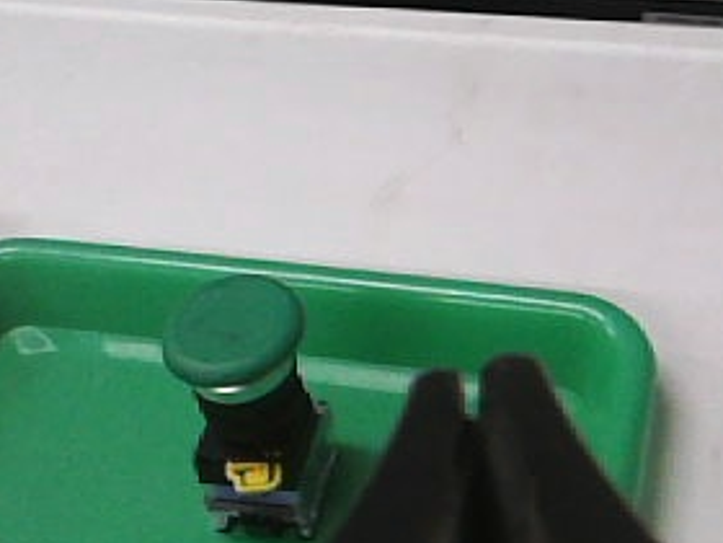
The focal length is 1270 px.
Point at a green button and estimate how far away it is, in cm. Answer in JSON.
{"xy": [233, 337], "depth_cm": 33.9}
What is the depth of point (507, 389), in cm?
10.7
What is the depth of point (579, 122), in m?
0.517
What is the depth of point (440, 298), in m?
0.414
